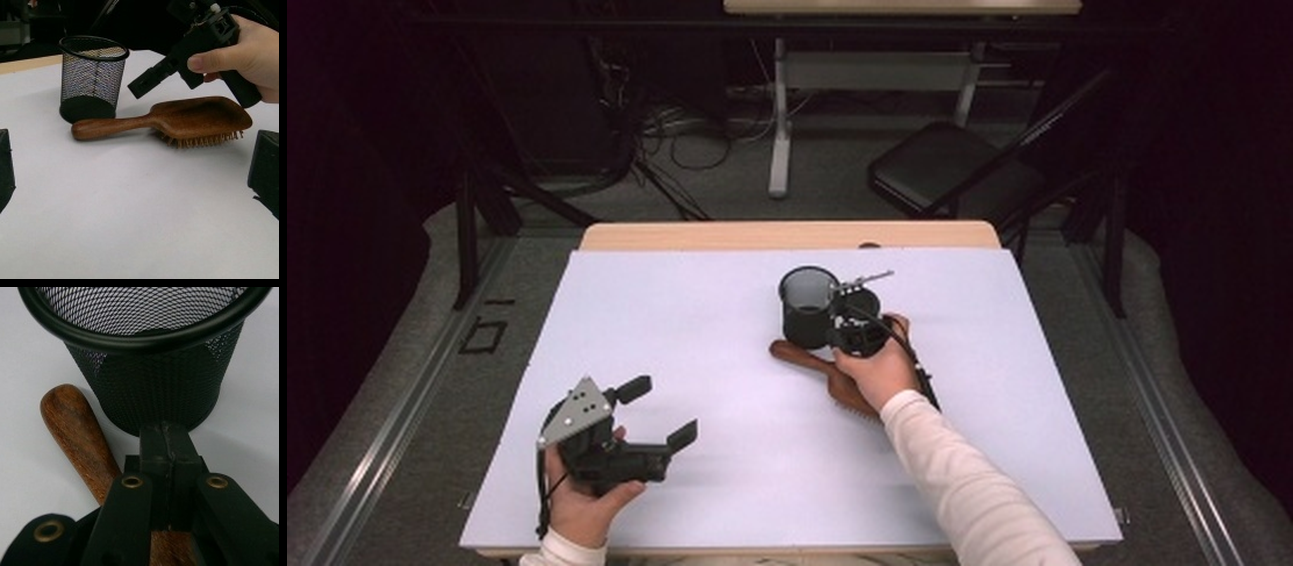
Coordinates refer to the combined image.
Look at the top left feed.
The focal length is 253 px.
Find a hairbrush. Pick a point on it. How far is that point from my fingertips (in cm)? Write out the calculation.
Where the fingertips would meet: at (137, 143), depth ≈ 11.2 cm
Hairbrush: at (183, 119), depth ≈ 33.0 cm
Ahead = object depth - fingertip depth = 33.0 - 11.2 = 21.8 cm
Right of the fingertips ≈ 7.9 cm
Down from the fingertips ≈ -2.9 cm
Total distance = √(ahead² + right² + down²) = √(21.8² + 7.9² + (-2.9)²) = 23.4 cm
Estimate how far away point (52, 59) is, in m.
0.58
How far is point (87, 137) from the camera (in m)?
0.32
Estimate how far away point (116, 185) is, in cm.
27.1
